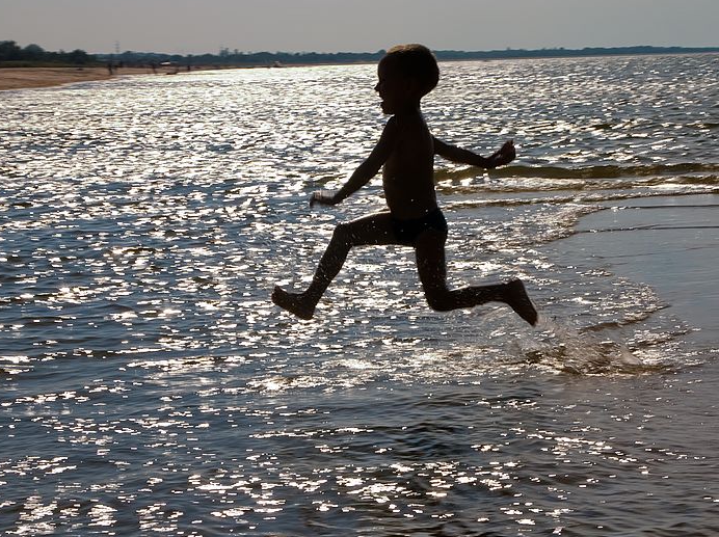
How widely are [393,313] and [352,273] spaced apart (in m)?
1.69

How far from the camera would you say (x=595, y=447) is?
5275 millimetres

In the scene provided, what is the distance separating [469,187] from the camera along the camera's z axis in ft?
60.0

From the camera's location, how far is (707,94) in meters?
54.9

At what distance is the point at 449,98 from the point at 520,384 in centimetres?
6718

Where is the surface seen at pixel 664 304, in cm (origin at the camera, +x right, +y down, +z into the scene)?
(213, 25, 835)

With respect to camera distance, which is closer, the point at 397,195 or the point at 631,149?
the point at 397,195

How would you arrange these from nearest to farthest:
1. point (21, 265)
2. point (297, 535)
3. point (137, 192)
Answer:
point (297, 535), point (21, 265), point (137, 192)

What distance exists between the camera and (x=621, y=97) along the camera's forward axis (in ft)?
189

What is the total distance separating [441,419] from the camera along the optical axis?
584 cm

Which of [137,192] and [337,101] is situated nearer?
[137,192]

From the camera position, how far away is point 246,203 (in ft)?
52.9

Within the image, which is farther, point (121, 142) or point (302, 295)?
point (121, 142)

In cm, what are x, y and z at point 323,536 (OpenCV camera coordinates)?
(-13, 98, 436)

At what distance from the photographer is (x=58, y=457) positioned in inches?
211

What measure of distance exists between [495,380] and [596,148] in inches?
767

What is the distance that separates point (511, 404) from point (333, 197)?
140cm

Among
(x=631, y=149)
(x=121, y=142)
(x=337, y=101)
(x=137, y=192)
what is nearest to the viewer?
(x=137, y=192)

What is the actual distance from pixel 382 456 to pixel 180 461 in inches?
35.2

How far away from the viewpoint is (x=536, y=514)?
4485 mm

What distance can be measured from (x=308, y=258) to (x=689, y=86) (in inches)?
2385

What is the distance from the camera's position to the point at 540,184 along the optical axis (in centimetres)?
1859

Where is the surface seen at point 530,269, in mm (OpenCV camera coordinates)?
(1452, 9, 10178)
